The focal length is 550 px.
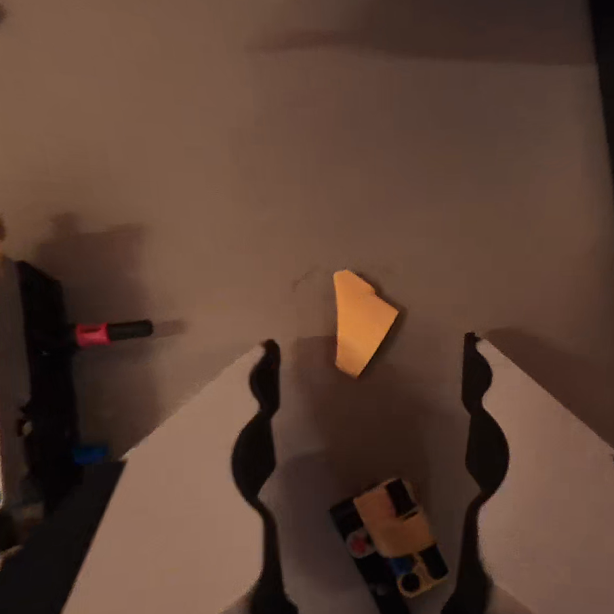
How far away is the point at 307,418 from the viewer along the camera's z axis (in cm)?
16.4

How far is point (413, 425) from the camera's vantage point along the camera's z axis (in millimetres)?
162

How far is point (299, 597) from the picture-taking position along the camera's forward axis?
151 mm

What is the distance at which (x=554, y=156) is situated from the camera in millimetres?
181

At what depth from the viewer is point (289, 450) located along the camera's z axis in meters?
0.162

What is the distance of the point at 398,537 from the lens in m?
0.121

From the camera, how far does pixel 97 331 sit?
0.521ft

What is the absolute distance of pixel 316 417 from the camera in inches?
6.47

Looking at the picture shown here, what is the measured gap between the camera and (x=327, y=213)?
0.180 metres
